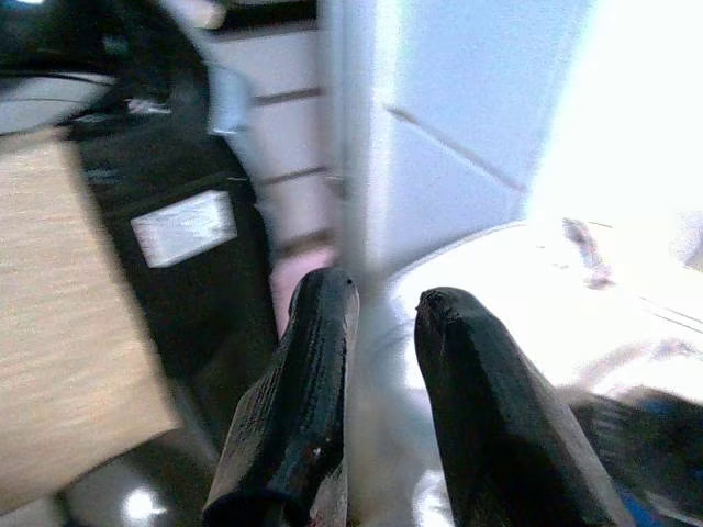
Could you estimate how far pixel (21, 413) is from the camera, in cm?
about 33.8 cm
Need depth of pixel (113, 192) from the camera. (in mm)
about 289 mm
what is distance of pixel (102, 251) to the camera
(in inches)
about 11.9 in
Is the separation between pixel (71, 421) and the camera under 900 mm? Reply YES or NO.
YES
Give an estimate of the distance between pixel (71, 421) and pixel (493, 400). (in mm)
about 404 mm
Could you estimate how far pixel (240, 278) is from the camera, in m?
about 0.382 m
